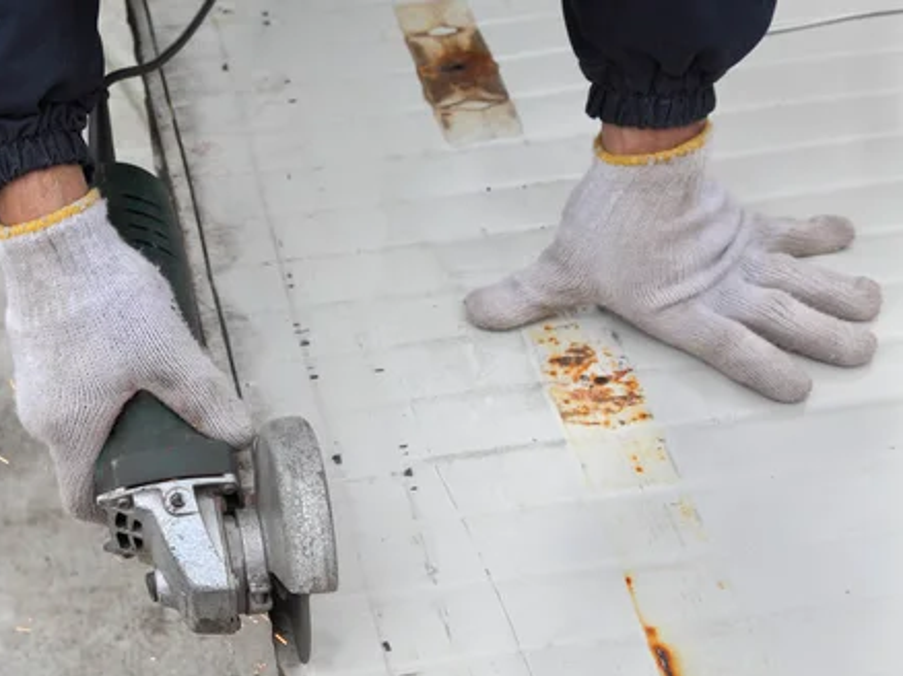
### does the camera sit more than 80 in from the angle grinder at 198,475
No

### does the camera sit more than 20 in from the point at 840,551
Yes

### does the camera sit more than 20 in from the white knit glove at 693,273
Yes

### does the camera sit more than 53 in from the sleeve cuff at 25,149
No

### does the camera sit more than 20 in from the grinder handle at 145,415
Yes

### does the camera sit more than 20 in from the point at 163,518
Yes

